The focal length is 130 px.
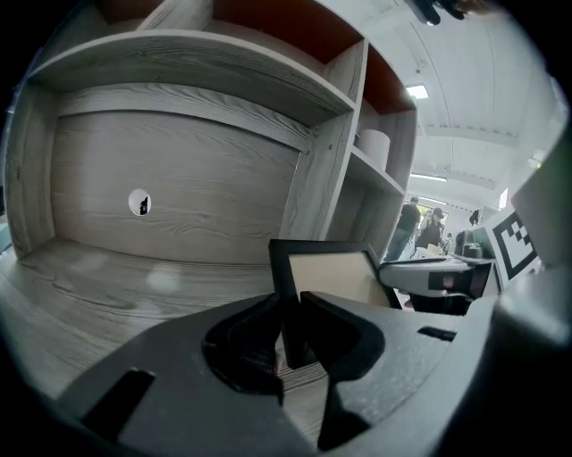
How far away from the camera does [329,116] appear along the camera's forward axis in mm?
184

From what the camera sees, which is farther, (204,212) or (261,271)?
(261,271)

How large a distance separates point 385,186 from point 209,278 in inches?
16.77

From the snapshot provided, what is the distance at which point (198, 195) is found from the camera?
0.720 feet

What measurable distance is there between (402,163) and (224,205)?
18.01 inches

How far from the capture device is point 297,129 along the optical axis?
0.236 meters

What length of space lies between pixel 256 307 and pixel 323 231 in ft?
0.475

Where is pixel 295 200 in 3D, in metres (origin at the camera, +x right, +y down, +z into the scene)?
(0.016, -0.053, 0.267)

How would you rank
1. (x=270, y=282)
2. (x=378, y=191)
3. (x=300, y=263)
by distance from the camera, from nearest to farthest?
1. (x=300, y=263)
2. (x=270, y=282)
3. (x=378, y=191)

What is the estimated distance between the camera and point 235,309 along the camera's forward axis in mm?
69

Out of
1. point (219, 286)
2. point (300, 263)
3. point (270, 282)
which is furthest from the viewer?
point (270, 282)

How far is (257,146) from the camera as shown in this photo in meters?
0.233

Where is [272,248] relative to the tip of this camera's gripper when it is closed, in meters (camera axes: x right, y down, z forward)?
(-0.022, -0.033, 0.013)

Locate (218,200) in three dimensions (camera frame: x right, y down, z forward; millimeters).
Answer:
(-131, -51, 239)

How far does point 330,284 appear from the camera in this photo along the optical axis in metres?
0.122

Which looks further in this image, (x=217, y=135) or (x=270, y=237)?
(x=270, y=237)

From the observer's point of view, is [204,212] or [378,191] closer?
[204,212]

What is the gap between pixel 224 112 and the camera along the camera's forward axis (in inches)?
6.95

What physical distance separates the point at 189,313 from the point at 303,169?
30.8 cm

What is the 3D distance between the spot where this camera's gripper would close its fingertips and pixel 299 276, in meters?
0.012

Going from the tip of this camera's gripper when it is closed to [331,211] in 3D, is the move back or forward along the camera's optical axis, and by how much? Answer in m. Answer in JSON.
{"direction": "forward", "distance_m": 0.078}

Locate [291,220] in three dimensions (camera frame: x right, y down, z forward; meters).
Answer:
(0.009, -0.014, 0.272)

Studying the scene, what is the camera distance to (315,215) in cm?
21.0

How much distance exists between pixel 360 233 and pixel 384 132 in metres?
0.342

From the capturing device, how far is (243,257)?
296 millimetres

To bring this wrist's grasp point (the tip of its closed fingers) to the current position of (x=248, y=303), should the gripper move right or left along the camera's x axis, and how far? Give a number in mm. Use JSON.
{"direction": "left", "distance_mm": 34}

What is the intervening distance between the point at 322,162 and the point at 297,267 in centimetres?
17.5
